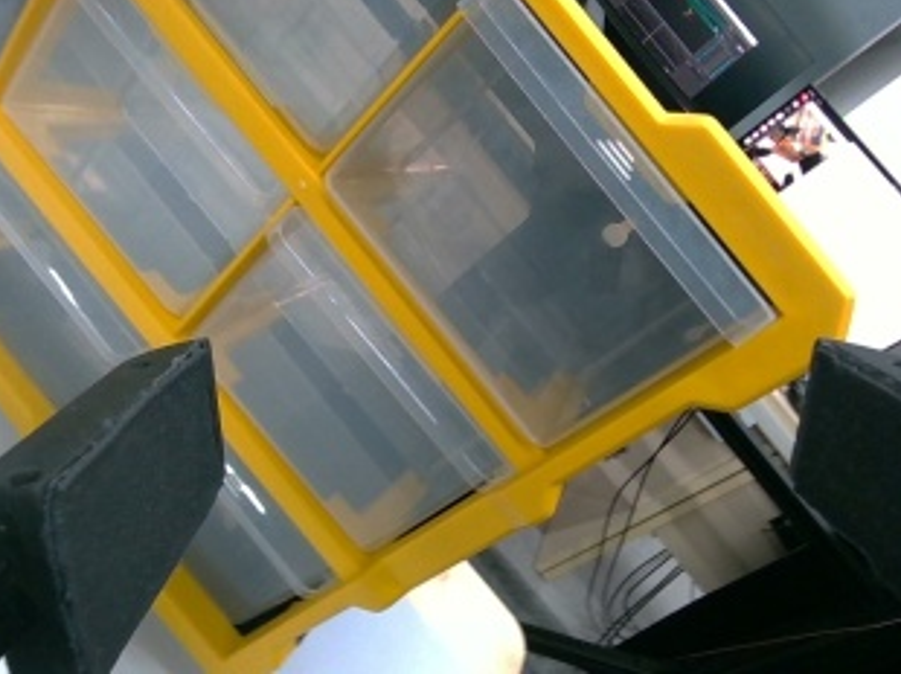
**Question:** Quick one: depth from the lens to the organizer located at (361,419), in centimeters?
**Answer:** approximately 23.5 centimeters

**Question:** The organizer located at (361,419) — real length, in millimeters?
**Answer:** approximately 111 millimeters

